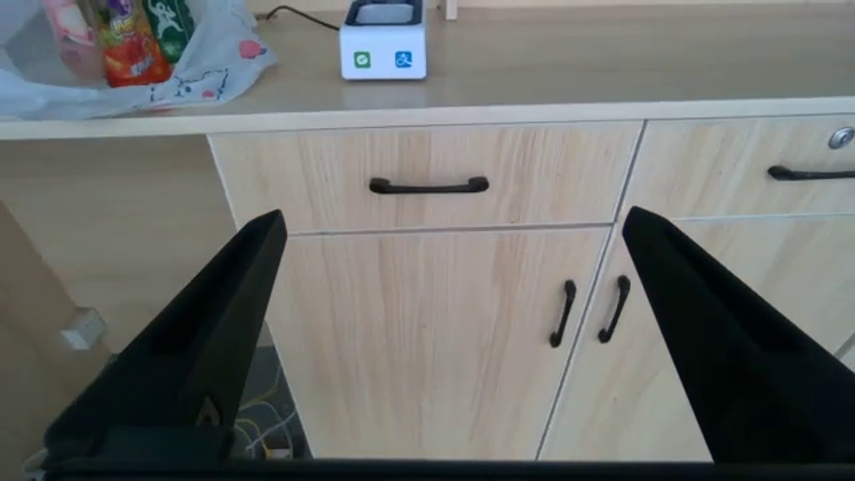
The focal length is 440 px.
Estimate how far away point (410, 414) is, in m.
0.813
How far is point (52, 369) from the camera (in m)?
1.188
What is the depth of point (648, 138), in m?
0.484
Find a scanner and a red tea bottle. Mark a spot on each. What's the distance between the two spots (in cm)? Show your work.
Scanner: at (384, 47), depth ≈ 48.2 cm
Red tea bottle: at (131, 40), depth ≈ 43.9 cm
Gap in the image plane ≈ 25.2 cm
Depth gap = 48.2 - 43.9 = 4.3 cm
Total distance = √(gap in the image plane² + depth gap²) = √(25.2² + 4.3²) = 25.6 cm
